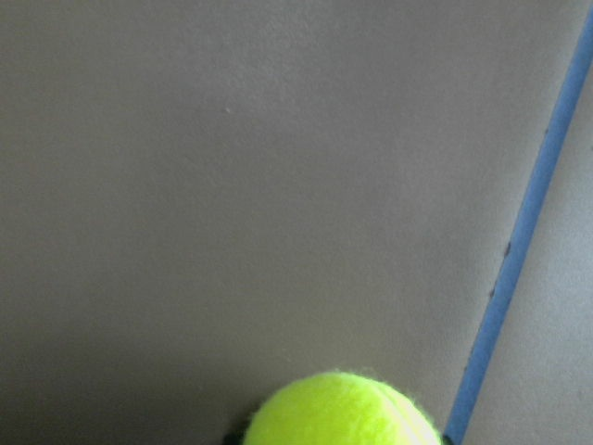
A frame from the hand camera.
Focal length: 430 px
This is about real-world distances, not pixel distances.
Now find how far the point at <533, 218> is from the point at <412, 356>. I get 82 mm.
the depth at the point at <533, 218>? I'd estimate 191 mm.
How far into the scene is the point at <412, 356>, counting from the camera? Looks like 179 mm.
What distance is there between the point at <80, 171> and the point at <63, 216>? About 16 mm, straight-line.
